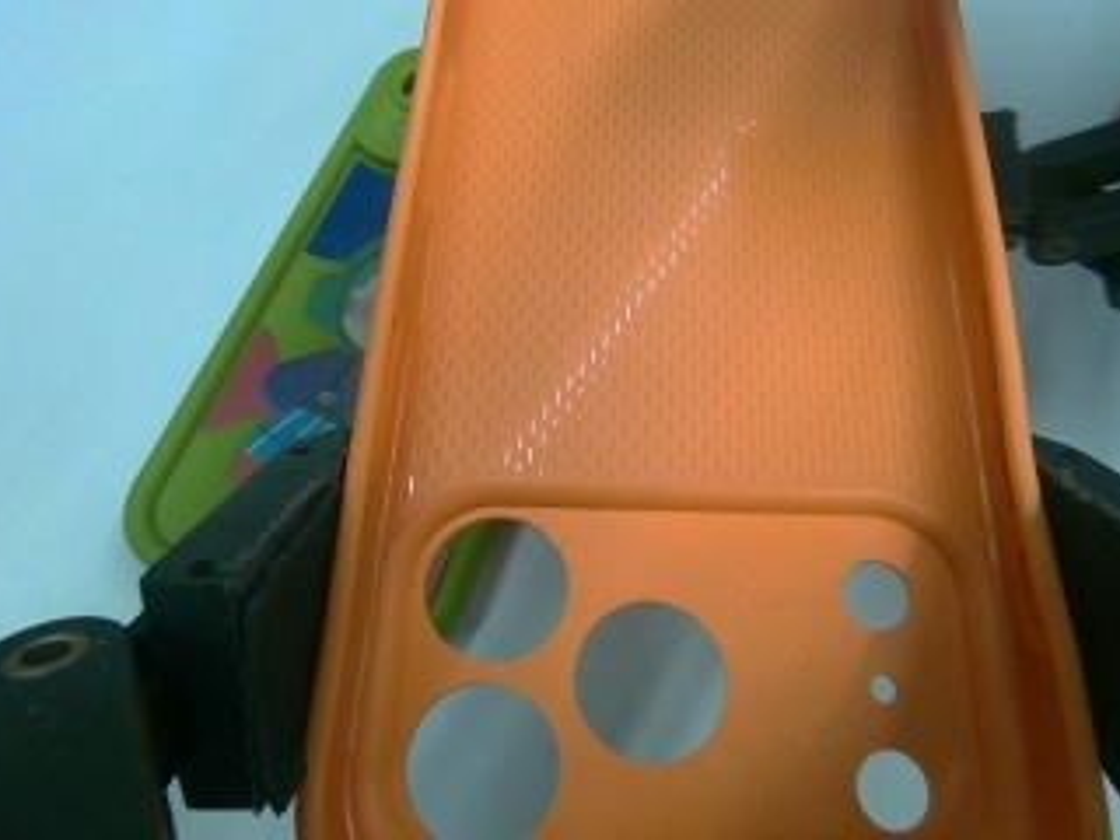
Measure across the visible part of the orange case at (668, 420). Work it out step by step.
Real size: about 7.1 cm
Edges: (358, 420), (1027, 420)
Size in the image = 1027 - 358 = 669 px
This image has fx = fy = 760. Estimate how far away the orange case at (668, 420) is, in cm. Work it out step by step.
Depth = focal length * real size / size in the image = 760 * 7.1 / 669 = 8.1 cm
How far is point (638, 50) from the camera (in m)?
0.107
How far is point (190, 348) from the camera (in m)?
0.188
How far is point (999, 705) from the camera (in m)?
0.074
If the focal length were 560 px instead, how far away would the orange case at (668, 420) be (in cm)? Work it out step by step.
Depth = focal length * real size / size in the image = 560 * 7.1 / 669 = 5.9 cm
